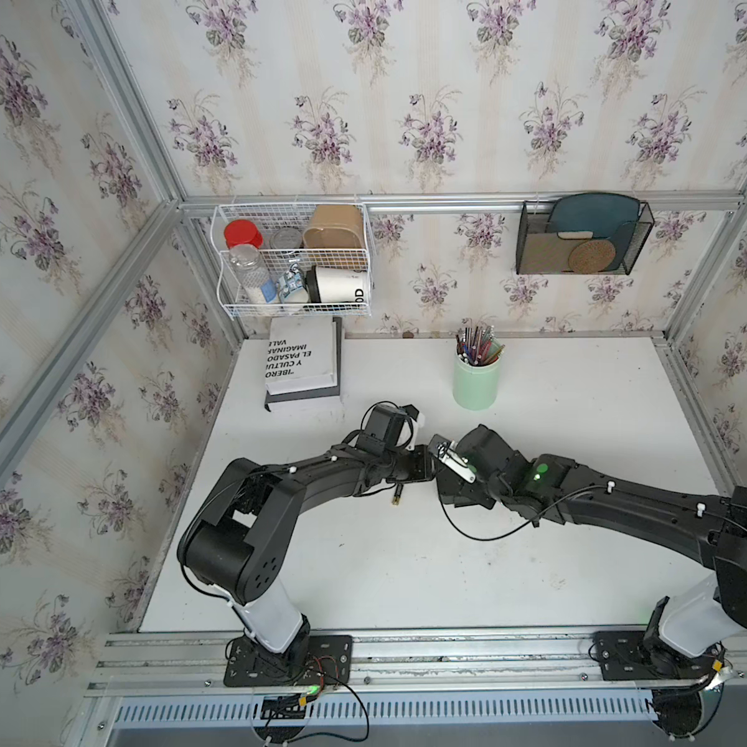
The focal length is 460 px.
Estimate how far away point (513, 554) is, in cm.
86.6
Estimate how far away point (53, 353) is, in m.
0.663
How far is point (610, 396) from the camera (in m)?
1.095
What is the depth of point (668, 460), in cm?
97.6
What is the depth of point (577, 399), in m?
1.093
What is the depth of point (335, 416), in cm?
106.5
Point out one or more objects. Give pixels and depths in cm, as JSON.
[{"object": "teal folder", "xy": [610, 217], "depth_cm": 96.0}, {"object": "clear plastic bottle", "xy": [249, 268], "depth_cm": 87.4}, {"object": "grey book underneath", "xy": [312, 393], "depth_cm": 108.3}, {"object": "green pencil cup", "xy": [477, 386], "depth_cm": 106.5}, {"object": "red lidded jar", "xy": [237, 231], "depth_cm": 93.9}, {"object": "white book", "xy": [302, 355], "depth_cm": 107.4}]
